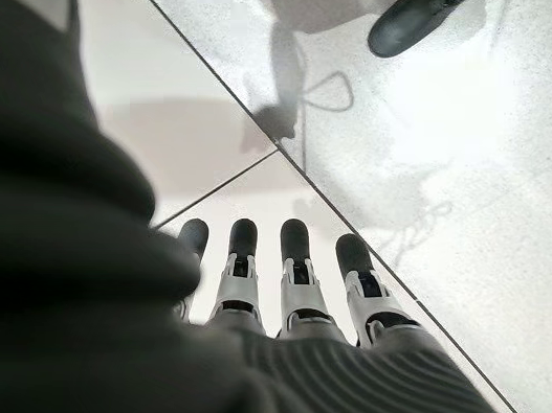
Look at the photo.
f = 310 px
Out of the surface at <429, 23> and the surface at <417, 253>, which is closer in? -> the surface at <429, 23>
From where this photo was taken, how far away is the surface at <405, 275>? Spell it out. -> five hundred seventy-five millimetres
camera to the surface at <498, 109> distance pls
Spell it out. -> four hundred eighty-six millimetres
